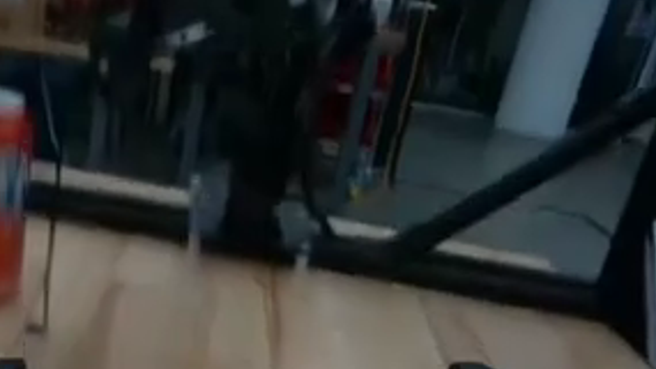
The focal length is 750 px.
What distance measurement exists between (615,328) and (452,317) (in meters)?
0.17

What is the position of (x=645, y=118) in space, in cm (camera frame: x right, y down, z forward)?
(27.0, -5.4, 73.0)

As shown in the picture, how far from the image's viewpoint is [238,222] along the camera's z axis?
0.72m

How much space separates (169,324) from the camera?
55.3 centimetres

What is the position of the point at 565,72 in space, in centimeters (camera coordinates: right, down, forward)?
(150.6, -71.1, 541.7)

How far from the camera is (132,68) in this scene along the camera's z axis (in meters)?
0.54

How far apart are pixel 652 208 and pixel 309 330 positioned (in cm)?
34.2

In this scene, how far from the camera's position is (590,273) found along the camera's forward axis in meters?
0.89

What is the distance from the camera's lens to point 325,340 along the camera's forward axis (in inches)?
23.38

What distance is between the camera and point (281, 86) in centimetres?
67.0

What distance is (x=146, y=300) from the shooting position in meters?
0.58

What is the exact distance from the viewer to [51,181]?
0.77 metres

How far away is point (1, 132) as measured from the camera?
0.39 meters

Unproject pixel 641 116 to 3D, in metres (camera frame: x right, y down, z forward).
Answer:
(0.266, -0.056, 0.728)

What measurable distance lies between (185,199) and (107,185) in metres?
0.09

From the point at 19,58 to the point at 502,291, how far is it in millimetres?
2417

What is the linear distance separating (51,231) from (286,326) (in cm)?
24.2
